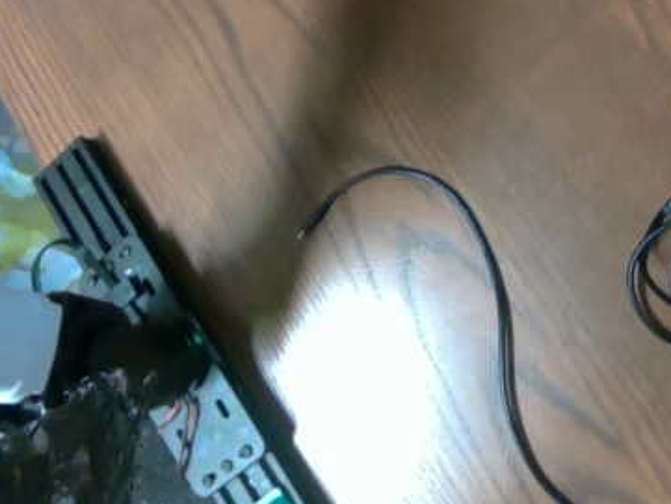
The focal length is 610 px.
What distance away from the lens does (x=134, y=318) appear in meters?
0.494

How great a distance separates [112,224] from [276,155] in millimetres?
146

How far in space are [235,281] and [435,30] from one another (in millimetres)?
251

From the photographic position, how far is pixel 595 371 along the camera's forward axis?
1.291ft

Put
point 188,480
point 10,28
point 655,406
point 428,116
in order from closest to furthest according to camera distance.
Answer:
point 655,406, point 428,116, point 188,480, point 10,28

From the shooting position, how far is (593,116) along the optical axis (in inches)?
15.56

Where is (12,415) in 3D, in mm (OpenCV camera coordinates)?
(-160, 81, 331)

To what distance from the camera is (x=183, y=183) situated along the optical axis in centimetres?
52.0

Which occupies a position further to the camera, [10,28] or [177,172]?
[10,28]

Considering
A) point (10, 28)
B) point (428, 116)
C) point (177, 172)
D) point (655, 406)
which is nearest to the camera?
point (655, 406)

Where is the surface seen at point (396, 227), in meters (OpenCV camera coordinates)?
(0.047, -0.018, 0.449)

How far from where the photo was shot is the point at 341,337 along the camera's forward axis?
1.524 ft

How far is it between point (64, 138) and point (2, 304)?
0.915 feet

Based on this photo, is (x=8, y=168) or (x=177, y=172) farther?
(x=8, y=168)

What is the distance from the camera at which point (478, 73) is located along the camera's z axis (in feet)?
1.400

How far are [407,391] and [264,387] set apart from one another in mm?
115

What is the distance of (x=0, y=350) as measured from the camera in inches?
12.81

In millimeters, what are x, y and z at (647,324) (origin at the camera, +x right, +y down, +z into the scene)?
(207, 49, 377)

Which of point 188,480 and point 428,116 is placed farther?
point 188,480

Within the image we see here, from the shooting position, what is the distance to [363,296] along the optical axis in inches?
18.04

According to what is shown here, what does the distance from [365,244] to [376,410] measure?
123 millimetres

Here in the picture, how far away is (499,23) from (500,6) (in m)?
0.013

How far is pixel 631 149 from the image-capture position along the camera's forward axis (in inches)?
15.19
